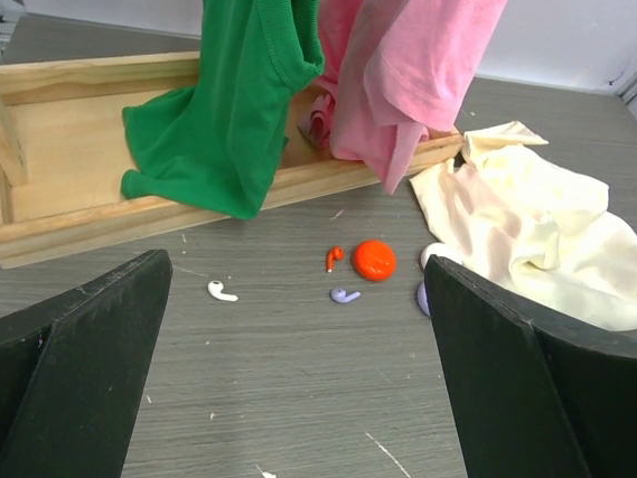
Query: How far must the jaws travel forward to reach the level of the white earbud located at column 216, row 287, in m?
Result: 0.140 m
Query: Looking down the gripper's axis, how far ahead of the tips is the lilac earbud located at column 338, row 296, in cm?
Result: 14.6 cm
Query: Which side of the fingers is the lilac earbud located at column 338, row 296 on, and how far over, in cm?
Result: right 4.0 cm
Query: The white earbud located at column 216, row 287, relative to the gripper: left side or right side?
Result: left
